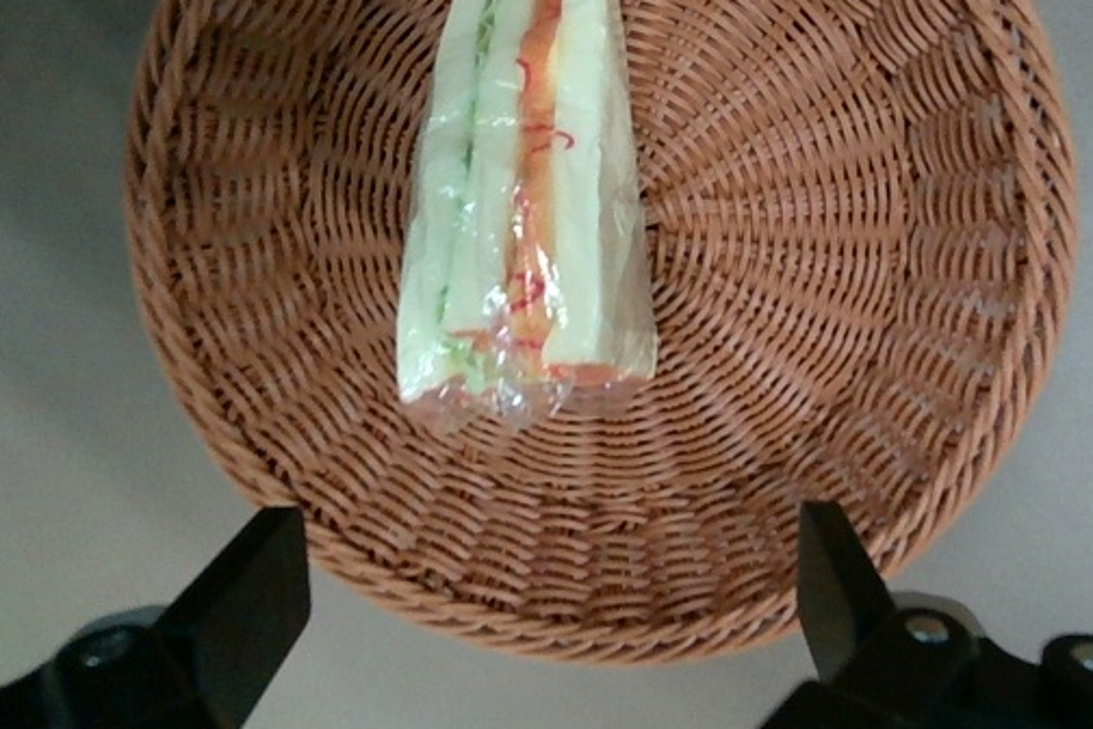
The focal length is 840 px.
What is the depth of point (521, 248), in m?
0.19
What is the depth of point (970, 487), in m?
0.26
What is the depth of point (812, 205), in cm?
28.6
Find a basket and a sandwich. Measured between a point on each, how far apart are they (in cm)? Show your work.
Basket: at (901, 218), depth: about 29.1 cm
Sandwich: at (521, 185), depth: about 20.2 cm
Difference across the image: about 11.6 cm
Depth difference = 29.1 - 20.2 = 8.9 cm
Straight-line distance = sqrt(difference across the image^2 + depth difference^2) = sqrt(11.6^2 + 8.9^2) = 14.6 cm
